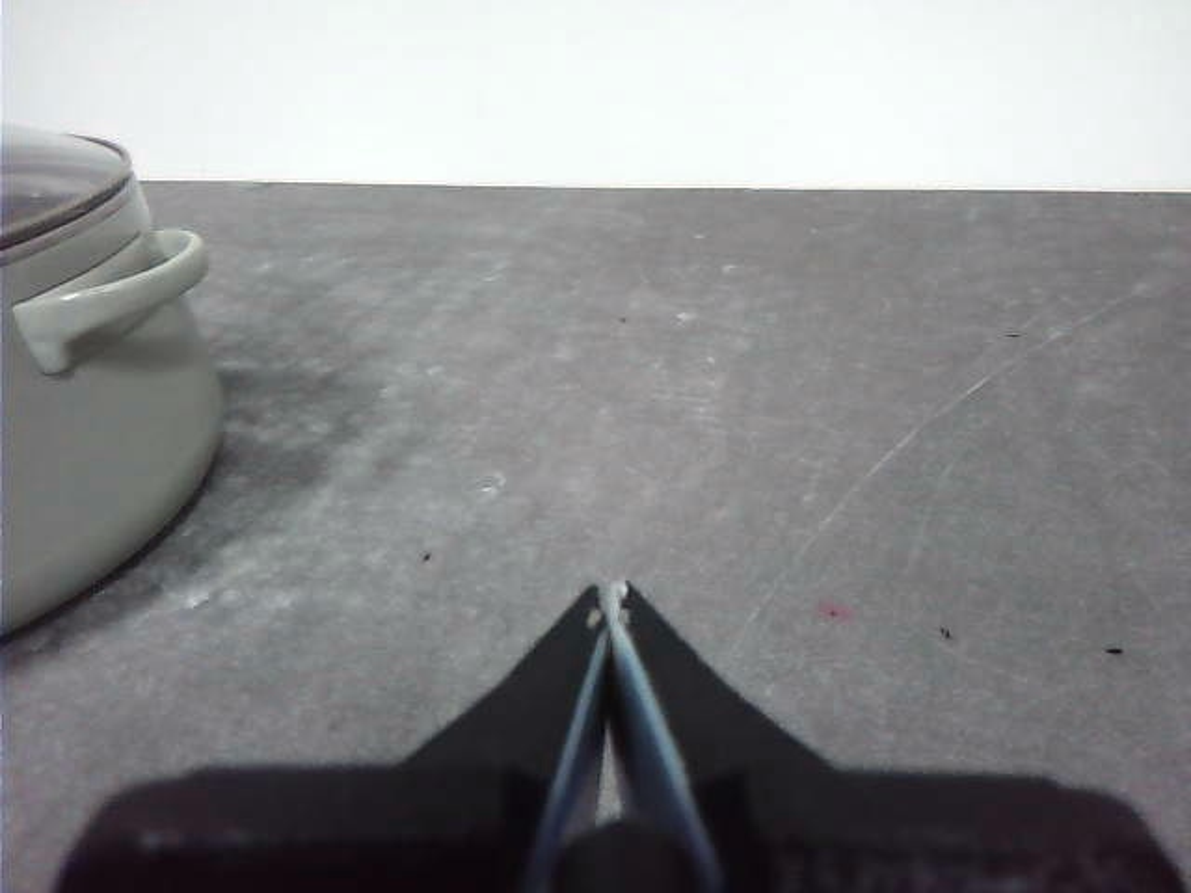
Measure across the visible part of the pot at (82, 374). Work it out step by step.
Actual size ≈ 18.0 cm
Edge pixels: (111, 144), (111, 572)
Size in the image = 572 − 144 = 428 px
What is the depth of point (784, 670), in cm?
27.7
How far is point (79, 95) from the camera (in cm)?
84.7
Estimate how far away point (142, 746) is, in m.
0.265
